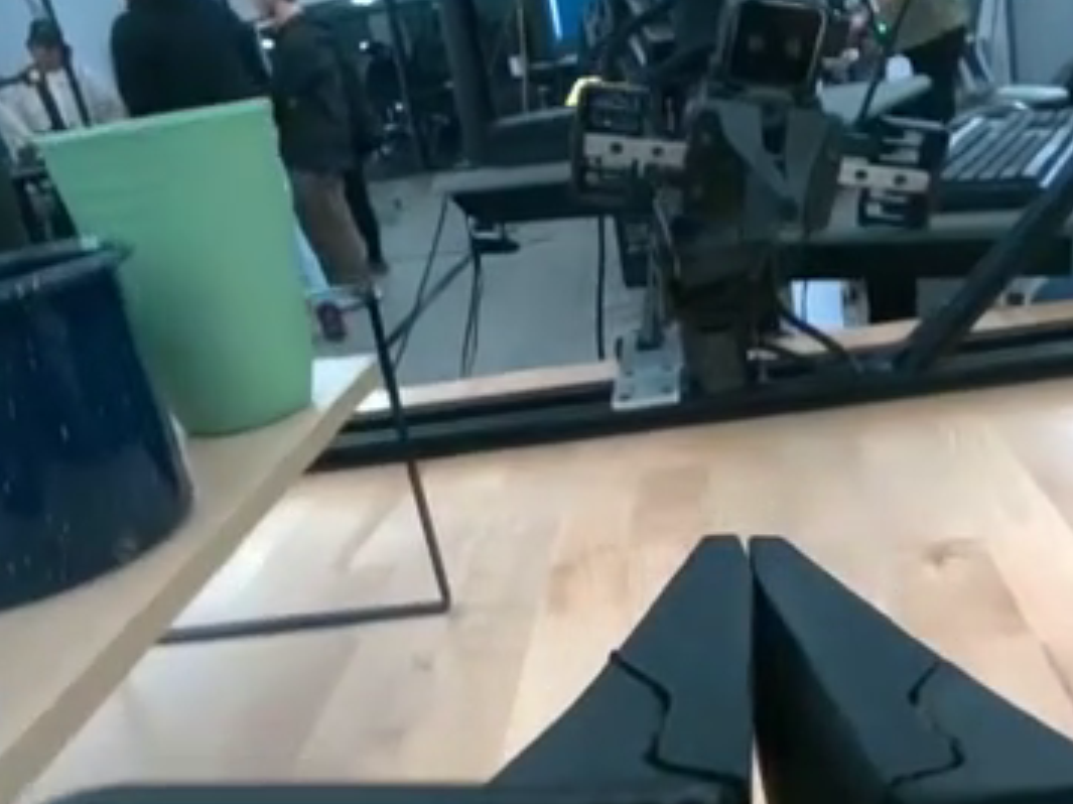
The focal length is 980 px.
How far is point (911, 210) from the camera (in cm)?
50.2
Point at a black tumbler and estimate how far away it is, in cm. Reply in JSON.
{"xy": [28, 442], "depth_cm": 26.9}
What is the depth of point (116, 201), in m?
0.346
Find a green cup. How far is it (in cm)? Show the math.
Location: (170, 179)
Edges: (152, 120), (223, 432)
Span in the image = √((223 - 152)² + (432 - 120)²) = 320 px
Real span ≈ 12.2 cm
Depth = focal length × real span / span in the image = 980 × 12.2 / 320 = 37.4 cm
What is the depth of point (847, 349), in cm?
76.9
